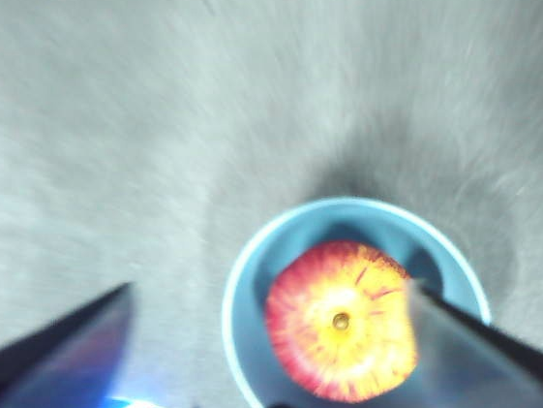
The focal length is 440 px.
(1) The spot at x=498, y=94 is how far from the camera?
Solution: Approximately 0.228 m.
(2) If you stretched a string from the spot at x=432, y=44 straight to the spot at x=466, y=227, how long would it be?
Solution: Approximately 0.100 m.
(3) In this picture, how far from the camera is the spot at x=453, y=376?
Solution: Approximately 0.084 m.
(4) Which is nearest the camera out of the spot at x=466, y=227 and the spot at x=177, y=400?
Solution: The spot at x=466, y=227.
(5) Report the point-to-point distance between the spot at x=369, y=25 and the spot at x=164, y=1.
Solution: Approximately 0.130 m.
(6) Would you say the spot at x=164, y=1 is behind the spot at x=432, y=44, depth-wise, from the camera's view? Reply YES or NO.
Solution: YES.
(7) Find the distance between the spot at x=369, y=25 and the camera.
Solution: Approximately 0.245 m.
(8) Next, the distance between the spot at x=498, y=94 and the spot at x=453, y=376.
Solution: Approximately 0.189 m.
